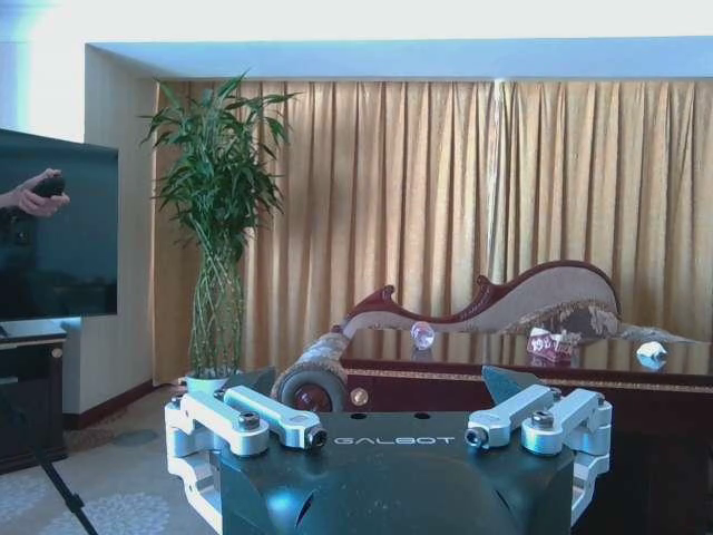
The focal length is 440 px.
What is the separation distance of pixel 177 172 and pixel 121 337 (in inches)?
50.76

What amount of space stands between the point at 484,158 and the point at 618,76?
3.220 feet

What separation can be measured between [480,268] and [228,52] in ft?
7.177

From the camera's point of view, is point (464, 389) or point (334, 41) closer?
point (464, 389)

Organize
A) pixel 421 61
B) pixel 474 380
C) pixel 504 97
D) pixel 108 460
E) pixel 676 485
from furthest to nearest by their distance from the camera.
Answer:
pixel 504 97, pixel 421 61, pixel 108 460, pixel 676 485, pixel 474 380

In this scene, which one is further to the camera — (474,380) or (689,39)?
(689,39)

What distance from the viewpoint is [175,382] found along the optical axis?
3.434 meters

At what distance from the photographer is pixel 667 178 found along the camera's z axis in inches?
122.22

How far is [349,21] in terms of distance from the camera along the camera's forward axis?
241.0cm

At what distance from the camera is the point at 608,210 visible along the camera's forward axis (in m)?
3.132

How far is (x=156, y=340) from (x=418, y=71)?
2712 mm

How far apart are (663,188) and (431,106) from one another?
1750 millimetres

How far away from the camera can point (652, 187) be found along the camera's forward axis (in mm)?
3121

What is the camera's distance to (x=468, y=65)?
274.3 cm

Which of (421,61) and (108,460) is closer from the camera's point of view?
(108,460)

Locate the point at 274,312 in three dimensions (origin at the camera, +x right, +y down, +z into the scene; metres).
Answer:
(-0.631, 0.295, 3.307)

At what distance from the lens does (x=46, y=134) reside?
2.580 metres

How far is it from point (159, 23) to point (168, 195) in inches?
39.57

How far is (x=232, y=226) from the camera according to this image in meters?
2.607

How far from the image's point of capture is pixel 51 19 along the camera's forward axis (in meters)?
2.549

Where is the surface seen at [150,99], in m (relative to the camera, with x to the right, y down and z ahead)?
(-1.538, -1.287, 3.230)

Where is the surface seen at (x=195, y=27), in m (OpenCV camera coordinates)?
(-0.932, -1.407, 2.490)

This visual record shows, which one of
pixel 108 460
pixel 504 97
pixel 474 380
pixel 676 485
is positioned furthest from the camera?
pixel 504 97
